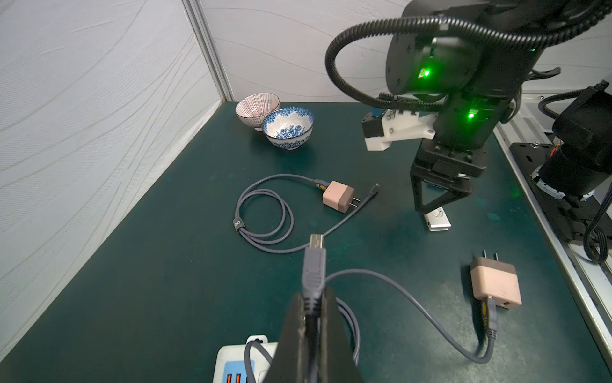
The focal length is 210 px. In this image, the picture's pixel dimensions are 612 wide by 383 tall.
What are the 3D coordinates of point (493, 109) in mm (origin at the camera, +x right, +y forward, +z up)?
(173, 194, 64)

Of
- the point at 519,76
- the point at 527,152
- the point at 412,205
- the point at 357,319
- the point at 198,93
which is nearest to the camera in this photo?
the point at 519,76

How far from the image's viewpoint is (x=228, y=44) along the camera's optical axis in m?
0.628

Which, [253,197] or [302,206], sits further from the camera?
[253,197]

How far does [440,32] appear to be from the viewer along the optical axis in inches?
6.08

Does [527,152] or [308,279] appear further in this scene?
[527,152]

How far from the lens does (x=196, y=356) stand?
0.270m

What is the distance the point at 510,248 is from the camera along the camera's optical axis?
0.304 meters

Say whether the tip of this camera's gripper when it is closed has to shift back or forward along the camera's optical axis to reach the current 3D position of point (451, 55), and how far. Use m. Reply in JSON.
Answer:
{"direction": "forward", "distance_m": 0.067}

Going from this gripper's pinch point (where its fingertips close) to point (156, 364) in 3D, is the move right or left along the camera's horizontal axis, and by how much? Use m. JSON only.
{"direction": "left", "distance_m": 0.184}

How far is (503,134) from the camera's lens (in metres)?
0.446

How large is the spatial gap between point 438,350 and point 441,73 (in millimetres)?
273

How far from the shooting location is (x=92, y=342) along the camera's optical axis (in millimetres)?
296

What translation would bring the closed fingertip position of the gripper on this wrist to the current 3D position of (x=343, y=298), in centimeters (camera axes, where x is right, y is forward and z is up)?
(5.5, 19.5, -9.4)

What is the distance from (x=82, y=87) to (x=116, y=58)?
88 millimetres

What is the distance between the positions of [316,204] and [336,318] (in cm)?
32.0

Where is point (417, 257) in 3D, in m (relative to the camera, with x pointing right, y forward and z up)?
(0.167, 0.312, -0.099)

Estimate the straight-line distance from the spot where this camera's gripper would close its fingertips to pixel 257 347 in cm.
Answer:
19.9

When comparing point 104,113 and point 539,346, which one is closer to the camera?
point 539,346

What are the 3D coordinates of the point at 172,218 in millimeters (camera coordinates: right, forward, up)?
(-253, 419, -61)

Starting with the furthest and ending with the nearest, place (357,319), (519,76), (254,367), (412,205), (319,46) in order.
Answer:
1. (319,46)
2. (412,205)
3. (357,319)
4. (254,367)
5. (519,76)

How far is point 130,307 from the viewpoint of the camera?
0.320 meters

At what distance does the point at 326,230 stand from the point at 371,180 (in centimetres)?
13.4

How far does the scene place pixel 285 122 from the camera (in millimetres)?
530

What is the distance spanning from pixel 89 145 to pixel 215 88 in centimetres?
40.1

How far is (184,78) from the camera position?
0.580 metres

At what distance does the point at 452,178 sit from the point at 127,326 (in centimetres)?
46.3
